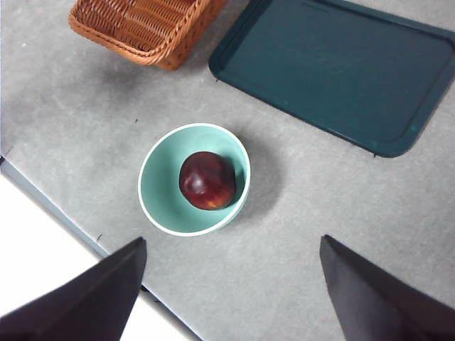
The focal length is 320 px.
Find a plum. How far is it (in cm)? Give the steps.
Position in the image: (207, 186)
Edges: (207, 151), (207, 209)
Apparent span = 209 - 151 = 58 px
Real span: about 5.9 cm
Distance from the camera = focal length * real span / apparent span = 320 * 5.9 / 58 = 32.6 cm
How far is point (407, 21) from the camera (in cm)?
37.1
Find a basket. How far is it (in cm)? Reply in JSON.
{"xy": [157, 32], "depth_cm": 46.5}
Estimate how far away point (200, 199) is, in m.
0.32
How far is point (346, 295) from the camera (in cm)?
10.0
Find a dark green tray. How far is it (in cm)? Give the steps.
Position in the image: (365, 74)
Edges: (242, 13), (437, 103)
Apparent span = sqrt((437 - 242)^2 + (103 - 13)^2) = 215 px
Real span: about 26.7 cm
Distance from the camera = focal length * real span / apparent span = 320 * 26.7 / 215 = 39.7 cm
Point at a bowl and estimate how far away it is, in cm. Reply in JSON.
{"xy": [165, 205], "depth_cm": 34.2}
